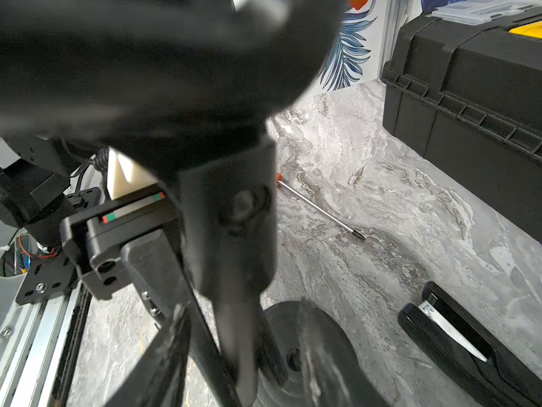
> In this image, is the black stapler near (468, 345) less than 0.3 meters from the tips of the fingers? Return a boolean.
True
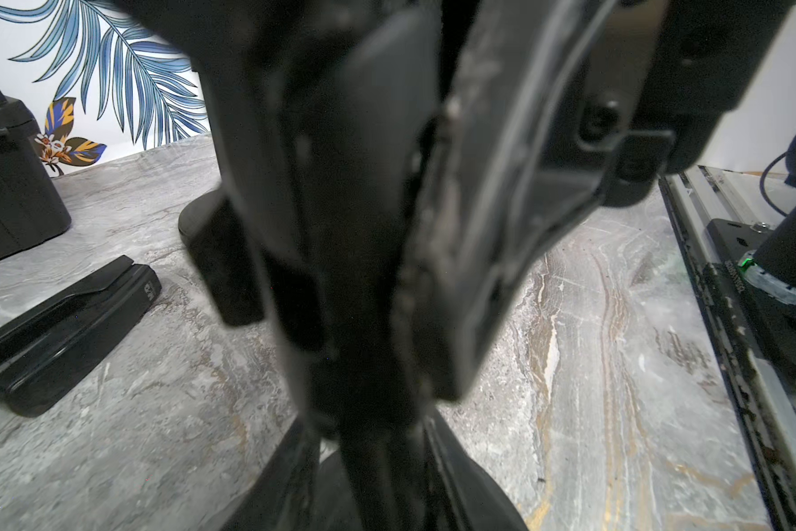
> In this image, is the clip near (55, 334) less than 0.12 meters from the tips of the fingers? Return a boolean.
False
